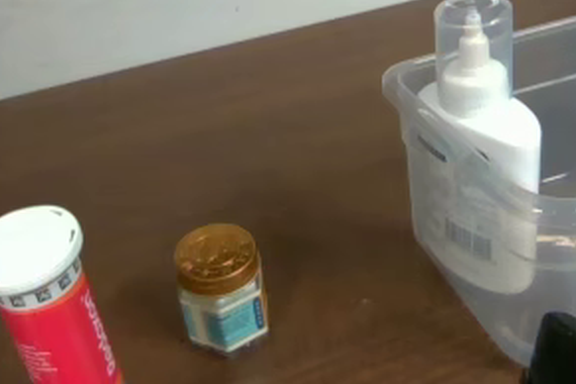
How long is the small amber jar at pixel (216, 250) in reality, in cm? Roughly 6.2 centimeters at its longest.
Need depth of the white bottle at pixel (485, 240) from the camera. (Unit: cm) 26.7 centimeters from the camera.
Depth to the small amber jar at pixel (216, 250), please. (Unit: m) Roughly 0.294 meters.
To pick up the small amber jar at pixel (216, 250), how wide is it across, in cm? I'd put it at 4.0 centimeters.
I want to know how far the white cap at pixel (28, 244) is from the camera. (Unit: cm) The depth is 17.8 centimeters.
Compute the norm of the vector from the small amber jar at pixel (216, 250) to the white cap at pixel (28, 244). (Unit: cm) approx 12.9 centimeters
